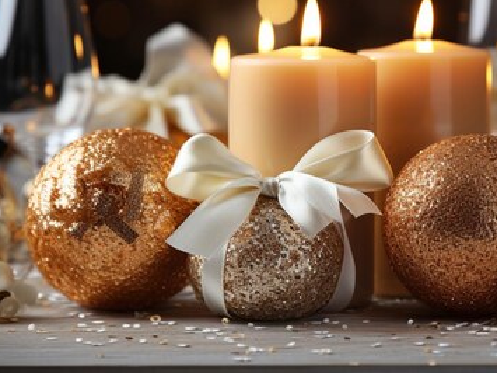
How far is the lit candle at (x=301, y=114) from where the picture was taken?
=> 1011 mm
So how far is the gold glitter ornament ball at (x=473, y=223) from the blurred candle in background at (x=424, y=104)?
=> 104 mm
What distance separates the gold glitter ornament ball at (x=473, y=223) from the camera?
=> 963 mm
